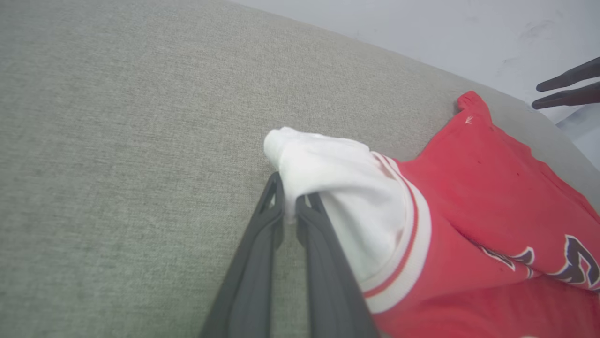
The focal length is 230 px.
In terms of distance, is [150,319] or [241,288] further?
[150,319]

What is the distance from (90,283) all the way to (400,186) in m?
0.152

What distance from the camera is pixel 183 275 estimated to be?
0.114 metres

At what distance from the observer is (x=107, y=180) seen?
4.91 inches

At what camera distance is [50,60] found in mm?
158

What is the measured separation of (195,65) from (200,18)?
0.096m

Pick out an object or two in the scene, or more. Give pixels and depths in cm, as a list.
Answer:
- pale wall (446, 34): 56.6 cm
- white cloth (327, 173): 9.1 cm

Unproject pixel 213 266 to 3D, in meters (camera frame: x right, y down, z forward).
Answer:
(-0.047, 0.057, 0.121)

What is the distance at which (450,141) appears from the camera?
0.240m

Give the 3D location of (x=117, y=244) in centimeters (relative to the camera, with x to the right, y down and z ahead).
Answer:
(-9.3, 4.3, 11.2)

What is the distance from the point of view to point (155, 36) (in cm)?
20.8

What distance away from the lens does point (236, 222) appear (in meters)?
0.136

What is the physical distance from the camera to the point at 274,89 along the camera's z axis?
211mm

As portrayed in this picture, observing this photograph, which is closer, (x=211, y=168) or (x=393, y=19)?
(x=211, y=168)

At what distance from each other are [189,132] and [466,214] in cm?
22.2

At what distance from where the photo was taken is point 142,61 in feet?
0.600

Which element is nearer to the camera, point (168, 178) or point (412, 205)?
point (412, 205)
